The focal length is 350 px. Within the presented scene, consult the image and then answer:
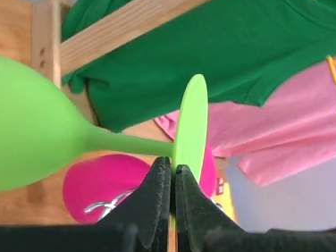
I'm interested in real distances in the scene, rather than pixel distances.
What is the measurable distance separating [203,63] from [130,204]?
44.7cm

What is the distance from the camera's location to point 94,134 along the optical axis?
179 millimetres

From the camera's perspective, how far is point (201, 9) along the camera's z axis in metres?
0.492

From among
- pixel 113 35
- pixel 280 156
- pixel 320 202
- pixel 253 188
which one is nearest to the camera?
pixel 113 35

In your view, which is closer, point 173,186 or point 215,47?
point 173,186

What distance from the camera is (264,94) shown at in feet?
1.650

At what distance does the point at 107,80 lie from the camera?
58.7 cm

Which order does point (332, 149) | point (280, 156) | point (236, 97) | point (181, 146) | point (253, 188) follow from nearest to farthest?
point (181, 146), point (236, 97), point (332, 149), point (280, 156), point (253, 188)

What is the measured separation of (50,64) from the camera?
20.76 inches

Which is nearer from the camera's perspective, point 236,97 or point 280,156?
point 236,97

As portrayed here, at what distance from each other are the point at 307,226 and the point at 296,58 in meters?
0.648

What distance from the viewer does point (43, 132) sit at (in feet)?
0.559

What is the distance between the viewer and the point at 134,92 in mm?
575

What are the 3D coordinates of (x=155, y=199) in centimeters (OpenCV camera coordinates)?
(-0.3, 2.1, 9.8)

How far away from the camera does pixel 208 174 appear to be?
365 mm

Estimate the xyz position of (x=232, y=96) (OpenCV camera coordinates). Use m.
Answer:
(0.096, -0.045, 0.523)

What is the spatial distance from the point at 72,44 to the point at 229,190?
25.56 inches

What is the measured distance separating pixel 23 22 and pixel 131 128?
0.279 meters

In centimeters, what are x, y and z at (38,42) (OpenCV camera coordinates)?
(-20.7, -13.3, 55.7)

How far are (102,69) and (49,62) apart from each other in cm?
8.9

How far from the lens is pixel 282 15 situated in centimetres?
45.1

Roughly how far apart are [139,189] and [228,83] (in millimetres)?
410
